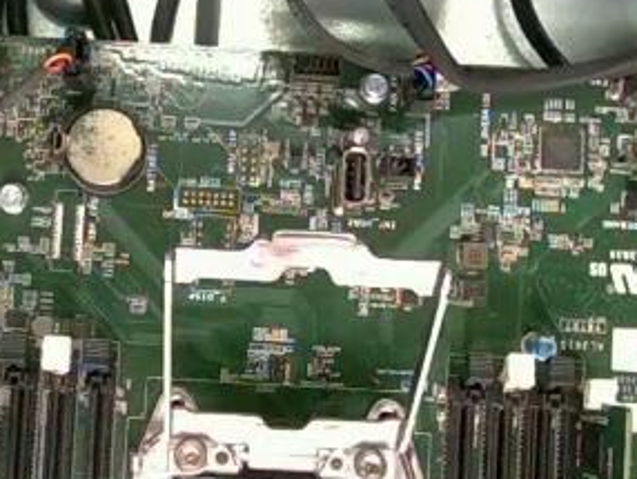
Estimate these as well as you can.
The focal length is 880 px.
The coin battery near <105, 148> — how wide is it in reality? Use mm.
22 millimeters
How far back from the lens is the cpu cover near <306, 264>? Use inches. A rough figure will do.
9 inches
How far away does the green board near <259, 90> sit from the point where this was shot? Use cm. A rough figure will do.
24 centimeters
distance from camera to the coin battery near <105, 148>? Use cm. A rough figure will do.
23 centimeters
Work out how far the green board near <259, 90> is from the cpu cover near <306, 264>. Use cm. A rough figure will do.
5 centimeters
